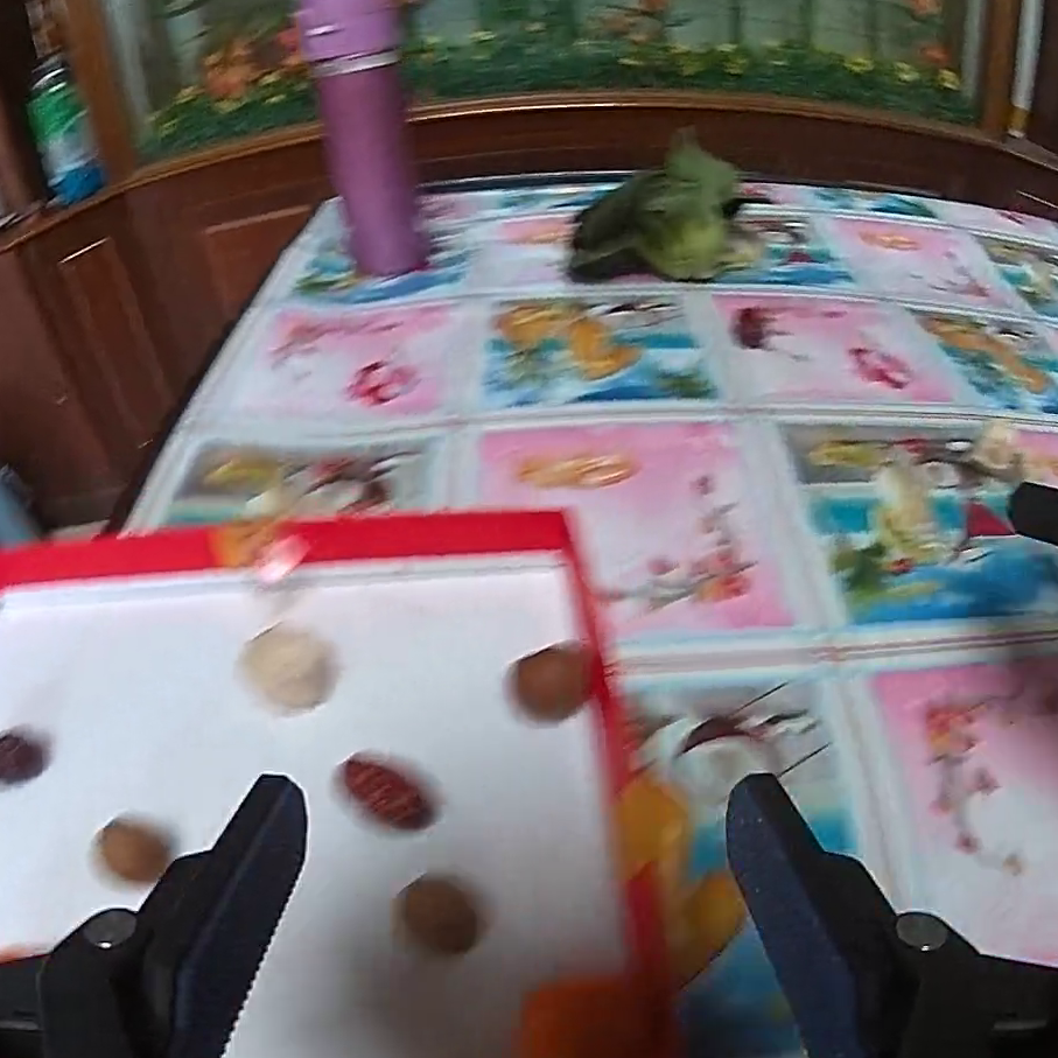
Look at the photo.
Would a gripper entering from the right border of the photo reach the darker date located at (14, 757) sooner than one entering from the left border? no
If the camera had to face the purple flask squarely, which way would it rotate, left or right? left
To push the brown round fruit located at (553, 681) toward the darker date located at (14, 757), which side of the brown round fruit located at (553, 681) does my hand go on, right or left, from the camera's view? right
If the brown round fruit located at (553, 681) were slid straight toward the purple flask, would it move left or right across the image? left
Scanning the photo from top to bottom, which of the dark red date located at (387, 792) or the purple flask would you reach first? the purple flask
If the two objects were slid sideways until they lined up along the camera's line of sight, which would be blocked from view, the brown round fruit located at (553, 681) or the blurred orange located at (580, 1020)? the brown round fruit
